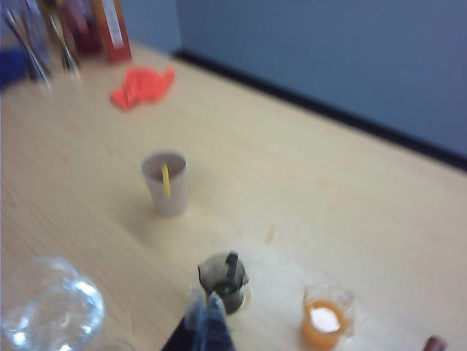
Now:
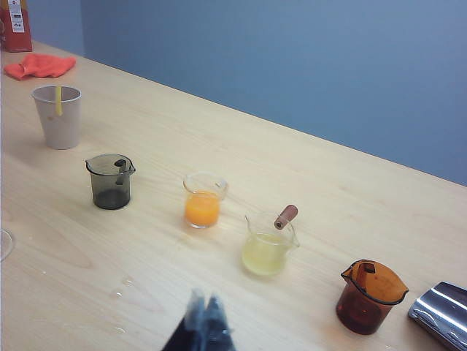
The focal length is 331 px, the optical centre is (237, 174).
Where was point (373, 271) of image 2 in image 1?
out of view
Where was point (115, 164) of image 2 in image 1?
[226, 262]
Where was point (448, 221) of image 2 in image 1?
out of view
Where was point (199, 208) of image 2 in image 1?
[322, 335]
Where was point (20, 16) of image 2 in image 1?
[118, 29]
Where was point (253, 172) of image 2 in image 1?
[380, 245]
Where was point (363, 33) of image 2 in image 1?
out of view
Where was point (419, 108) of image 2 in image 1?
out of view
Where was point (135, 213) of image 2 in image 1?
[249, 321]
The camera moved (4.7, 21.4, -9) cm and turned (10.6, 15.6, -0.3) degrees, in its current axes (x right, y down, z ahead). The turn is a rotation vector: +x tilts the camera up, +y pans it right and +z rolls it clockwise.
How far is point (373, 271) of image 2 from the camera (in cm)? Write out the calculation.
In image 1: out of view, so can't triangulate
Depth ≈ 37.7 cm
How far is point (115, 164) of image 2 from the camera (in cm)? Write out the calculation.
In image 1: (226, 262)
Lens distortion: small
Without the rotation = (226, 262) rotated by (-10.6, -15.6, 0.3) degrees = (127, 338)
Shift in y = 338 - 164 = 174 px
Pixels from centre = 338 - 174 = 164 px
Depth = (focal length × move down - pixels from centre × move ahead) / shift = (331 × 21.4 - 164 × (-9)) / 174 = (7083.4 - (-1476)) / 174 = 8559.4 / 174 = 49.2 cm
